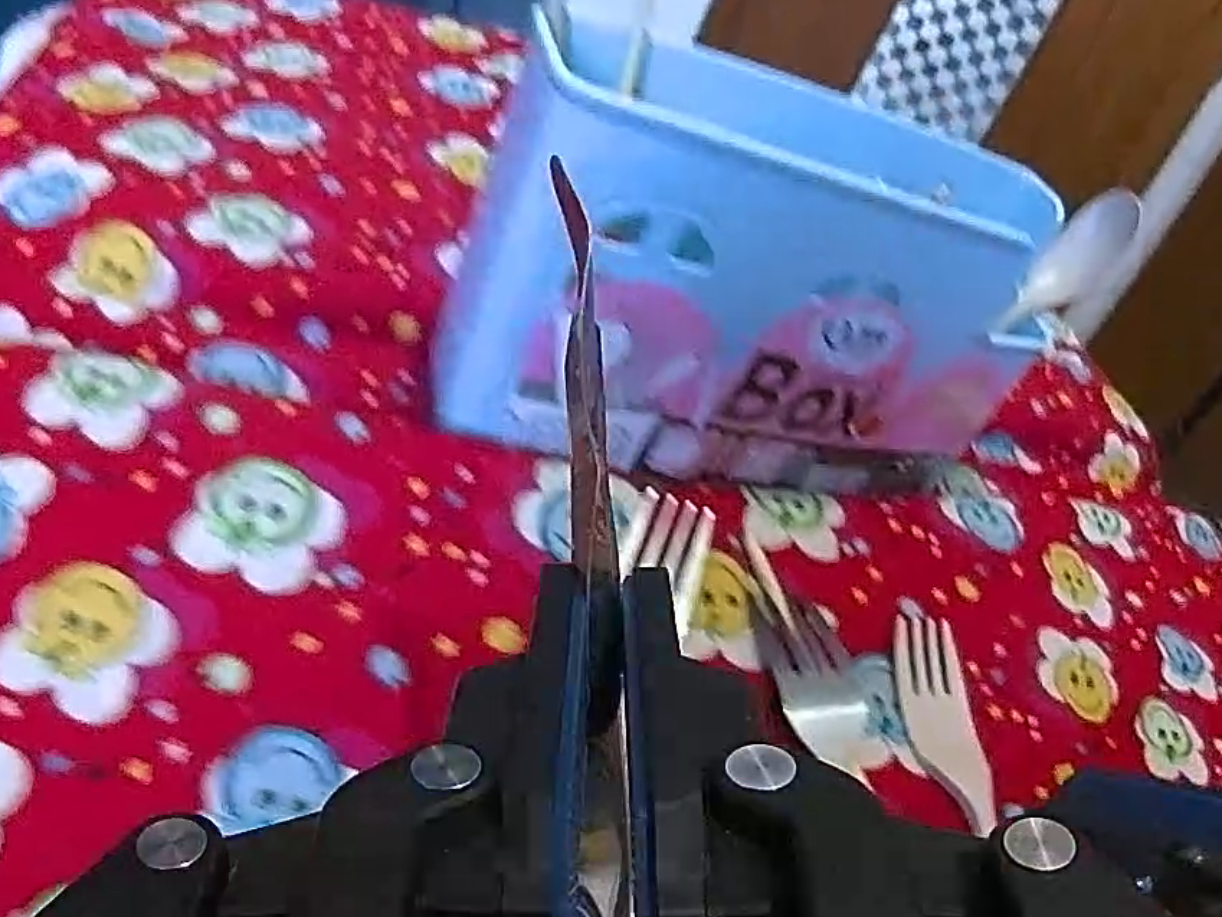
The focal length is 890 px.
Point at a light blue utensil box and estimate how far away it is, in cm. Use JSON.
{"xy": [803, 262], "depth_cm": 22.4}
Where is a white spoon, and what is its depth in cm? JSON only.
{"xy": [1091, 242], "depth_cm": 28.6}
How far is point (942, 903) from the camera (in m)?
0.06
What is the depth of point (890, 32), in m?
1.46
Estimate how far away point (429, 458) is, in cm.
23.5
